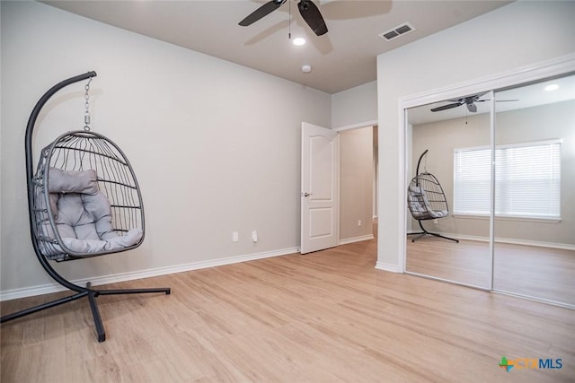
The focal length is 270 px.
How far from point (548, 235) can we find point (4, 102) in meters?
5.17

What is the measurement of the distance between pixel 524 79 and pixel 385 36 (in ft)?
4.69

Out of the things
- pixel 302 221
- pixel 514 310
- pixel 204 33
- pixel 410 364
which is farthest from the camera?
pixel 302 221

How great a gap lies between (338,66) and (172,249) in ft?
10.9

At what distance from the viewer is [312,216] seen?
14.7 ft

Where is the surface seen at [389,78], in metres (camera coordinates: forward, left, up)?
(3.50, -1.31, 1.45)

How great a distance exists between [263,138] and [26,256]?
2970 millimetres

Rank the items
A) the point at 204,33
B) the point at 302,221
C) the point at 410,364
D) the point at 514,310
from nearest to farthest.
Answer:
the point at 410,364 → the point at 514,310 → the point at 204,33 → the point at 302,221

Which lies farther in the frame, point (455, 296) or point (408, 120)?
point (408, 120)

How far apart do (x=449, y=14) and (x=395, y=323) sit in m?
2.97

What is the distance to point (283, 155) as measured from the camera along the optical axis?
173 inches

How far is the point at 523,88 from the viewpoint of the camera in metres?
2.62

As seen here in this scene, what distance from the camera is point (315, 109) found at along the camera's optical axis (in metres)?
4.85

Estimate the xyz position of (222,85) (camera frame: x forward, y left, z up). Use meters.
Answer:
(3.74, 0.89, 1.45)

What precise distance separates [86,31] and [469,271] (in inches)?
187

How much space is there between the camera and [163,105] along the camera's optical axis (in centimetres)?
324

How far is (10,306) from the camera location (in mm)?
2295

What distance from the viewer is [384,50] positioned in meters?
3.47

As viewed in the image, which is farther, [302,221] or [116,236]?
[302,221]

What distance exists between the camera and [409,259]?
337 centimetres

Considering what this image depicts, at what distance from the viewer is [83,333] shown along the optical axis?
1904mm

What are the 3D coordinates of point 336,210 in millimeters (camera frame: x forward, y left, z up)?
(4898, -877, -338)
